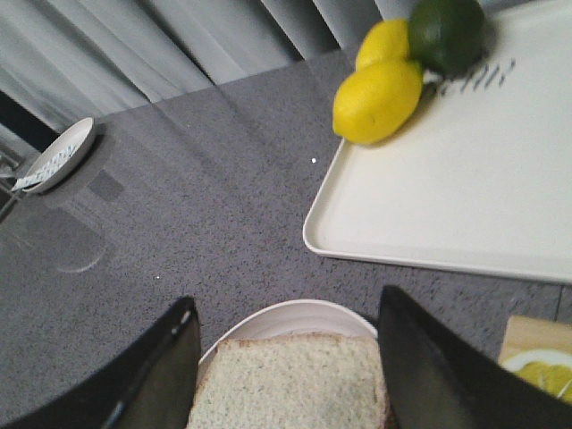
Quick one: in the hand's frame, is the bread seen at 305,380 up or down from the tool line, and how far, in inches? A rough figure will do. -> down by 5 in
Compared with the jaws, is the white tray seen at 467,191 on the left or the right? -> right
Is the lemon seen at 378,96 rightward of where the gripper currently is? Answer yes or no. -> yes
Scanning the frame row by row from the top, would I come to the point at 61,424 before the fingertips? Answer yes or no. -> no
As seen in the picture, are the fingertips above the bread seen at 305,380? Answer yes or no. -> yes
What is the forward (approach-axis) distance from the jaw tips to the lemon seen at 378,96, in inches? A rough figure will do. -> 12 in
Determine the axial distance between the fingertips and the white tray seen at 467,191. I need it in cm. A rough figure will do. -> 22 cm
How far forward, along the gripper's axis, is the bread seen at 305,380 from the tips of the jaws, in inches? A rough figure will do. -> 4 in
